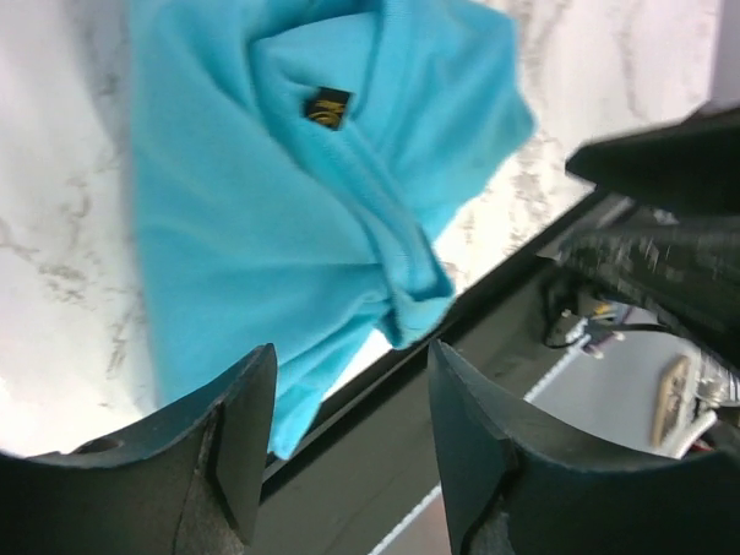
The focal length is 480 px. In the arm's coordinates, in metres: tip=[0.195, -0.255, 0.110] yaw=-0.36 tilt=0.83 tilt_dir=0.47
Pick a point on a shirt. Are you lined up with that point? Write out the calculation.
Shirt: at (286, 210)
Spot straight below the gripper: (267, 309)
Error right in the picture ≈ 0.008 m
Error up in the picture ≈ 0.039 m
Picture right, in the arm's axes = (cos(yaw), sin(yaw)) = (cos(-0.36), sin(-0.36)) = (0.936, -0.352)
Picture up, in the arm's axes = (-sin(yaw), cos(yaw)) = (0.352, 0.936)
Move = error right * picture right + error up * picture up = 0.008 * (0.936, -0.352) + 0.039 * (0.352, 0.936) = (0.021, 0.034) m
Goal = tip + move = (0.195, -0.255) + (0.021, 0.034) = (0.216, -0.221) m
Distance to move = sqrt(0.021^2 + 0.034^2) = 0.040 m
Lined up (within 0.02 m)? 0.040 >= 0.02, so no
